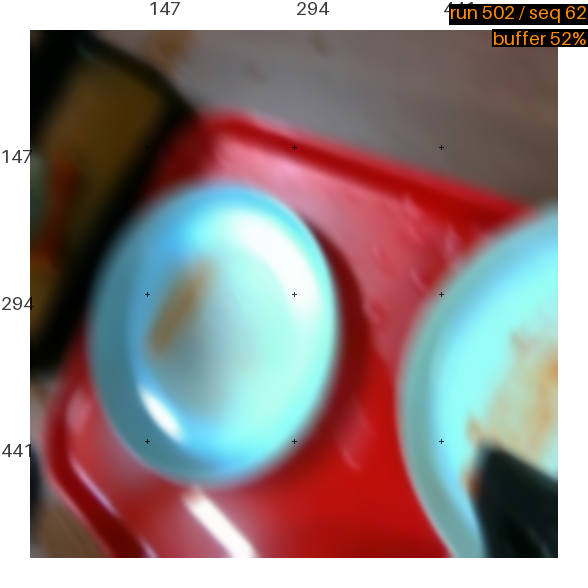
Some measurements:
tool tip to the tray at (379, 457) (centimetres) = 17.5
